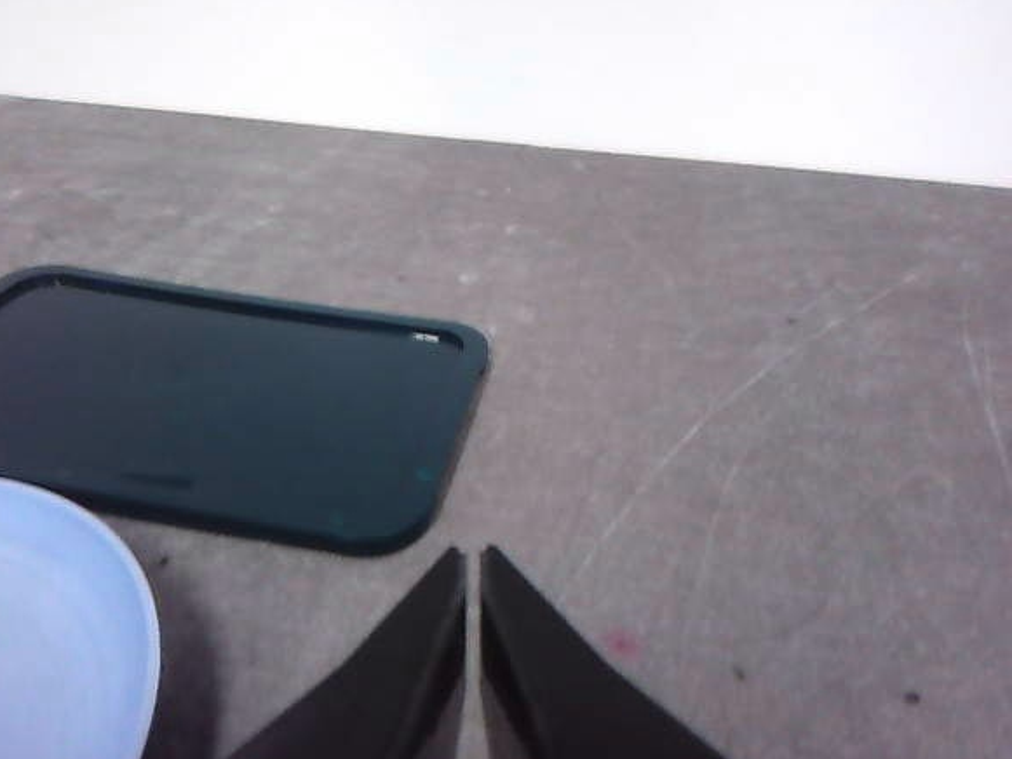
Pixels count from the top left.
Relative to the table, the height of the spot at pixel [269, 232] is 0.0 cm.
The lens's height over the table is 21.1 cm.
